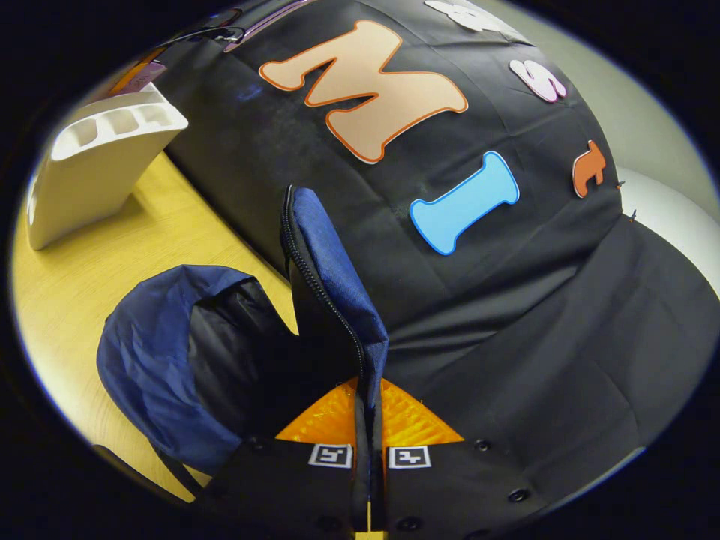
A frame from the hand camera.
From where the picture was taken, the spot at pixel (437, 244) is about 54.9 cm away.
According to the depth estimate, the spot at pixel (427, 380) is 76.2 cm from the camera.
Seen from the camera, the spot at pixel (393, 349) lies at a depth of 72.5 cm.
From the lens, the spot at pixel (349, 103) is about 37.7 cm away.
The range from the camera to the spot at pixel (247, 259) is 53.0 cm.
